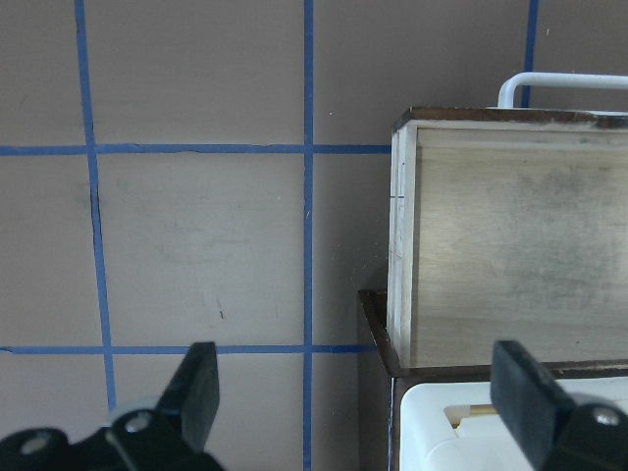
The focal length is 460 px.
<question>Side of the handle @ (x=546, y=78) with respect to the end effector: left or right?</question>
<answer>right</answer>
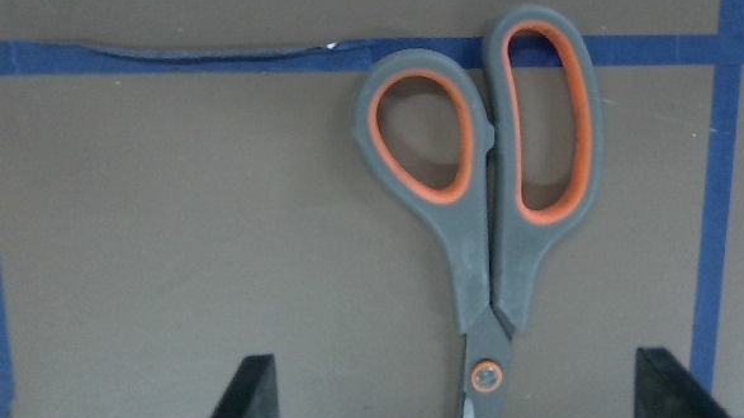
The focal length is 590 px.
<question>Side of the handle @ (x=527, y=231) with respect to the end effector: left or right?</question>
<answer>right</answer>
